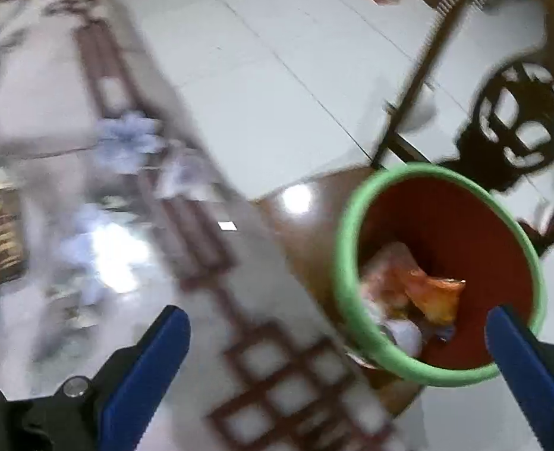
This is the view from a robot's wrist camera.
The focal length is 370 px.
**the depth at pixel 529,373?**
roughly 0.070 m

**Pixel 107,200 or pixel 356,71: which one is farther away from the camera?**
pixel 356,71

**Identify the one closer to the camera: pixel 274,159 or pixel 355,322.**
pixel 355,322

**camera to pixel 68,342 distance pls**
roughly 0.213 m

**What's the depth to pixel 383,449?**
roughly 0.193 m

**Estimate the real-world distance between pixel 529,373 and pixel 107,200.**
roughly 0.275 m

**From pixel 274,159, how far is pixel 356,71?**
roughly 0.595 m

